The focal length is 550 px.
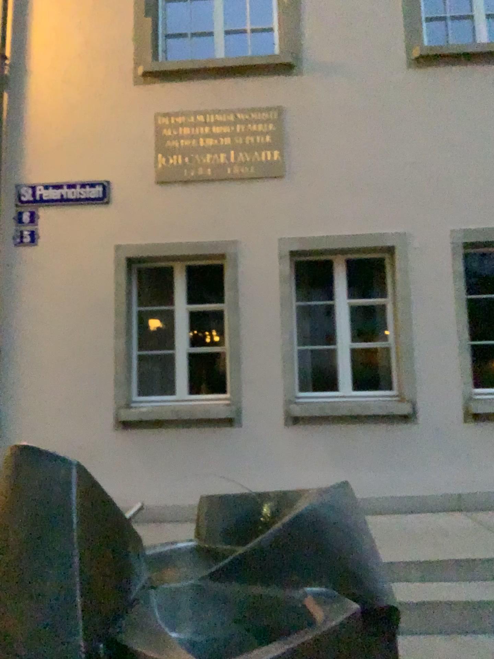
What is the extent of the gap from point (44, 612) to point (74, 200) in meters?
4.28

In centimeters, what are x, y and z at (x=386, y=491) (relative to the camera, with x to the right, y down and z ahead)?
(113, 137, 446)

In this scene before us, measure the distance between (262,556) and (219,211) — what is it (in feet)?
12.2

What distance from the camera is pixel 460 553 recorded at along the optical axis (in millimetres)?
3285

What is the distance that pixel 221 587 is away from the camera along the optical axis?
1.57 m

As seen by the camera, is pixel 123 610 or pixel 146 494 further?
pixel 146 494

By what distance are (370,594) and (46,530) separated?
0.87 metres

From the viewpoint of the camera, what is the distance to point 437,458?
448 cm

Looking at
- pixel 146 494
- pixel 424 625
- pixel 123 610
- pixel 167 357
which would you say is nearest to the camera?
pixel 123 610

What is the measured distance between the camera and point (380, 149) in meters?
4.90

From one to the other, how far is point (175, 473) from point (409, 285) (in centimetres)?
253

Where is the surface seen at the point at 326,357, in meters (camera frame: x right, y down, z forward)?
(0.71, 0.31, 4.84)

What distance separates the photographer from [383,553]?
331 centimetres

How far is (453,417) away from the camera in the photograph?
4520mm

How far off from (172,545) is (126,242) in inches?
132

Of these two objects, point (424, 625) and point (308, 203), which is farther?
point (308, 203)

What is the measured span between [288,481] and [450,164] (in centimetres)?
306

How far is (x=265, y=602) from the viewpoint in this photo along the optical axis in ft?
4.95

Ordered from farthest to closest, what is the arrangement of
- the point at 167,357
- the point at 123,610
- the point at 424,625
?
1. the point at 167,357
2. the point at 424,625
3. the point at 123,610

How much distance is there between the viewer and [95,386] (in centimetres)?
473

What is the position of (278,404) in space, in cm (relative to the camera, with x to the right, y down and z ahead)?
(27, 69, 461)

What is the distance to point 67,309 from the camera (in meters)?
4.84

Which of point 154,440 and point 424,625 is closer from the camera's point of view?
point 424,625
